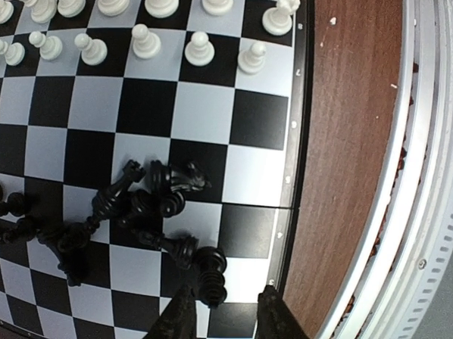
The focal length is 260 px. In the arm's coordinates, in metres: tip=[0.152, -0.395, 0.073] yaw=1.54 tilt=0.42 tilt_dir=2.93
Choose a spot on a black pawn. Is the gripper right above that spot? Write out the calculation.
Black pawn: pixel (210, 259)
Going straight down, the gripper lands at: (223, 274)
Error right in the picture ≈ -0.006 m
Error up in the picture ≈ 0.003 m
Picture right, in the arm's axes = (cos(yaw), sin(yaw)) = (cos(1.54), sin(1.54)) = (0.031, 1.000)
Picture up, in the arm's axes = (-sin(yaw), cos(yaw)) = (-1.000, 0.031)
Move = error right × picture right + error up × picture up = -0.006 × (0.031, 1.000) + 0.003 × (-1.000, 0.031) = (-0.003, -0.006) m
Target = tip + move = (0.152, -0.395) + (-0.003, -0.006) = (0.149, -0.401) m
Distance to move = √((-0.003)² + (-0.006)²) = 0.007 m
Lined up (within 0.02 m)? 0.007 < 0.02, so yes
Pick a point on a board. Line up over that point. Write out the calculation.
Board: pixel (61, 122)
Going straight down, the gripper lands at: (223, 274)
Error right in the picture ≈ -0.094 m
Error up in the picture ≈ 0.077 m
Picture right, in the arm's axes = (cos(yaw), sin(yaw)) = (cos(1.54), sin(1.54)) = (0.031, 1.000)
Picture up, in the arm's axes = (-sin(yaw), cos(yaw)) = (-1.000, 0.031)
Move = error right × picture right + error up × picture up = -0.094 × (0.031, 1.000) + 0.077 × (-1.000, 0.031) = (-0.080, -0.092) m
Target = tip + move = (0.152, -0.395) + (-0.080, -0.092) = (0.072, -0.487) m
Distance to move = √((-0.080)² + (-0.092)²) = 0.122 m
Lined up to begin with (within 0.02 m)? 0.122 ≥ 0.02, so no
